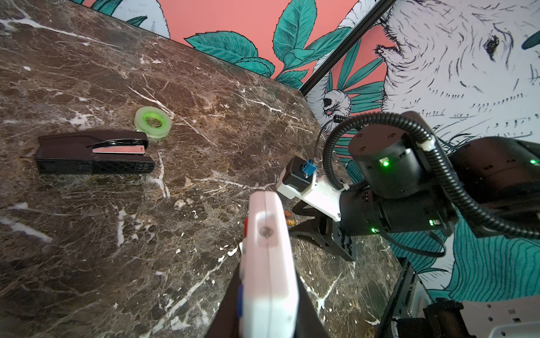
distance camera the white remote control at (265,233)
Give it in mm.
Around 65mm.
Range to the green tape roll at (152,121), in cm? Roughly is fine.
Around 30cm.
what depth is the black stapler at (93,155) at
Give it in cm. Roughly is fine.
Around 21cm.
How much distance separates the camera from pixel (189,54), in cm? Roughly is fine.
Around 46cm.
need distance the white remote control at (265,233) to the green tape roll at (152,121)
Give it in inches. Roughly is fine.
Around 12in.
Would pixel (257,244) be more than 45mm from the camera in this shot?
Yes.
